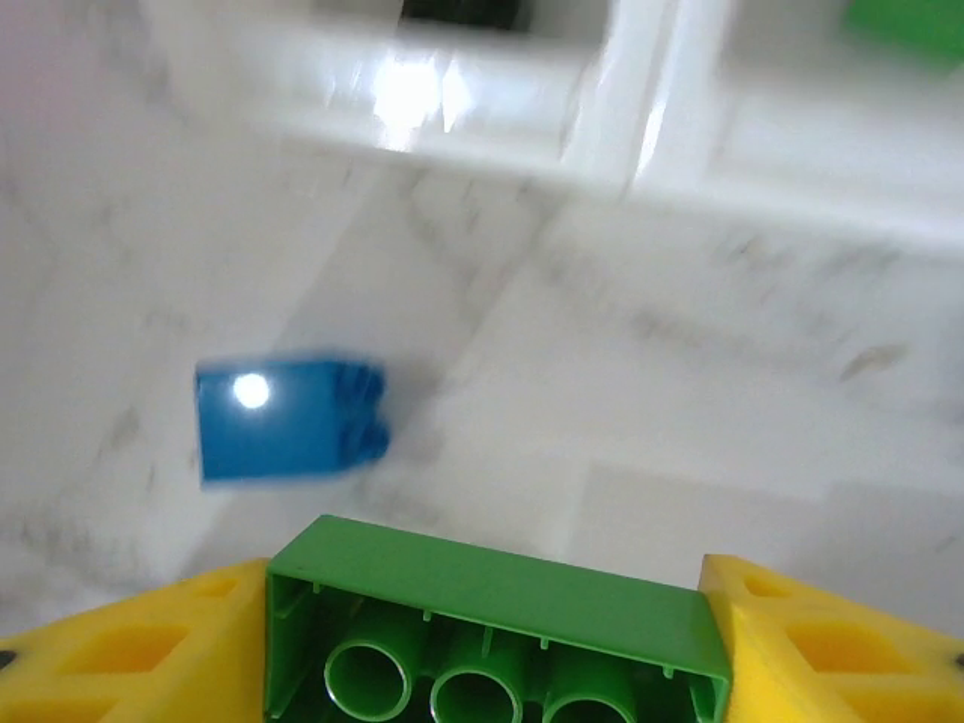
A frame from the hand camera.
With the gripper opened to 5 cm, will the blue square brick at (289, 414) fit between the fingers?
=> yes
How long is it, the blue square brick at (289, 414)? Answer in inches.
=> 1.9 in
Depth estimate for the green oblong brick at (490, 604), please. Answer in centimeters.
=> 8.1 cm
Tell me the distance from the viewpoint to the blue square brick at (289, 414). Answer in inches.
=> 5.9 in
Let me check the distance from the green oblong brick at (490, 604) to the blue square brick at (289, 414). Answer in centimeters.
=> 8.6 cm
